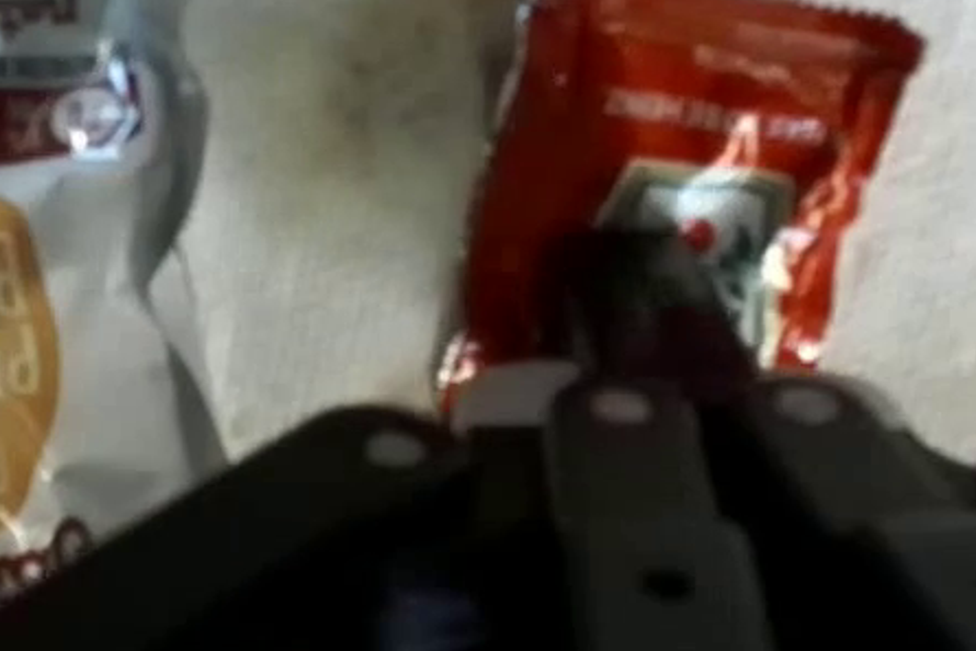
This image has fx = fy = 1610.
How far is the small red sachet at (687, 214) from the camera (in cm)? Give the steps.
Real size ≈ 3.7 cm
Edge pixels: (484, 170), (838, 248)
Size in pixels = √((838 − 484)² + (248 − 170)²) = 362 px
Distance from the camera = focal length × real size ÷ size in pixels = 1610 × 3.7 ÷ 362 = 16.5 cm
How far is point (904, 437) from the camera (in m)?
0.126
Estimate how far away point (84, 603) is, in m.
0.104
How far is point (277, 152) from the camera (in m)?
0.164
